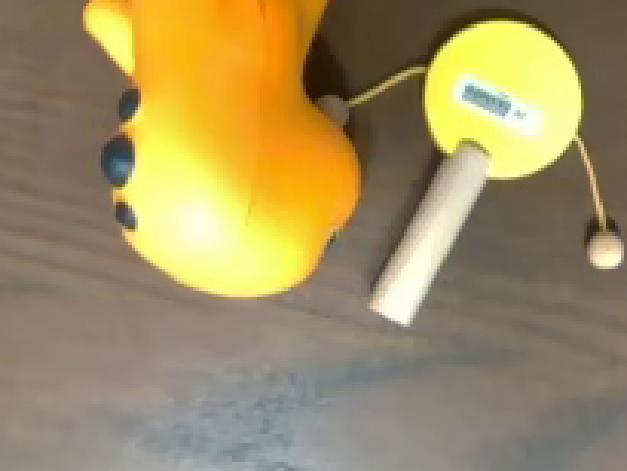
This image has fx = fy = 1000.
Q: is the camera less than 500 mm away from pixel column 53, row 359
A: yes
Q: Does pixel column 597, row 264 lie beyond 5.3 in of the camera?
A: yes
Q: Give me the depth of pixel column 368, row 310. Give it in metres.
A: approximately 0.319 m
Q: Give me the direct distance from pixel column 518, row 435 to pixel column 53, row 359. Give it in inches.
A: approximately 5.8 in
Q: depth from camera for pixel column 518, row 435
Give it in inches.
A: approximately 12.4 in
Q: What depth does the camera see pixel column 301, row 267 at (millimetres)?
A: approximately 277 mm
